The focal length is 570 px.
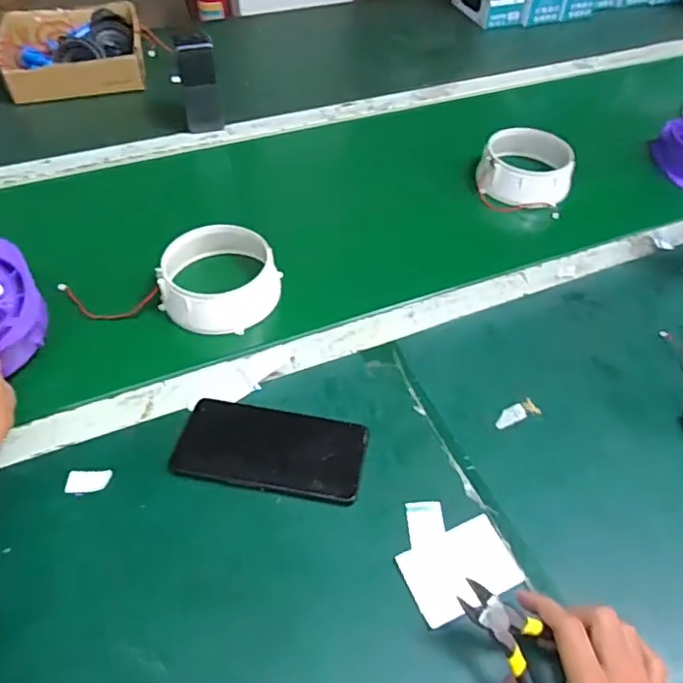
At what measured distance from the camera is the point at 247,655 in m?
0.41

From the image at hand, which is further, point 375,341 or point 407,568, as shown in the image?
point 375,341

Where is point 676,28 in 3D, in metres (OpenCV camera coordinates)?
(0.723, -0.675, 1.177)

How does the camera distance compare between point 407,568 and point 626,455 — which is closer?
point 407,568

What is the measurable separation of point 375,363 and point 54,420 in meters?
0.30

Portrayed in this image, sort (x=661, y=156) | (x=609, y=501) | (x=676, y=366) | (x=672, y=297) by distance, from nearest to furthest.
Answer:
(x=609, y=501) → (x=676, y=366) → (x=672, y=297) → (x=661, y=156)

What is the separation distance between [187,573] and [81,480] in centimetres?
13.0

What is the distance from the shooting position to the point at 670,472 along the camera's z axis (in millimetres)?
502

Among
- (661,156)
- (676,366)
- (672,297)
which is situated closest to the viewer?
(676,366)

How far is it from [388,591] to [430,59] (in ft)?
3.06

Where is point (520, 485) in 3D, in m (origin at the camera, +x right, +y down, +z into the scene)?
(0.153, 0.122, 0.497)

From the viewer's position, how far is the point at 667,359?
583mm

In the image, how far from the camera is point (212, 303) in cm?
58.9

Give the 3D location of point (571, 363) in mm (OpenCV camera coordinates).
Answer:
(234, 21, 582)

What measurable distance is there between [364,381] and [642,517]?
0.26 m

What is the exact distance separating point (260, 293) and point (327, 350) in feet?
0.33

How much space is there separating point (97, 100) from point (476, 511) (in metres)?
0.82

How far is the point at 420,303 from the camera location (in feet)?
2.06

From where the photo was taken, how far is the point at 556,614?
382mm

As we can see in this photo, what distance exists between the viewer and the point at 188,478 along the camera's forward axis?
1.619 feet

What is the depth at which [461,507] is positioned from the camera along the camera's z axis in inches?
19.09

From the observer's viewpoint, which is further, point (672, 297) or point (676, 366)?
point (672, 297)

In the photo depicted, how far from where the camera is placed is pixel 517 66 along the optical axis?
3.847 ft
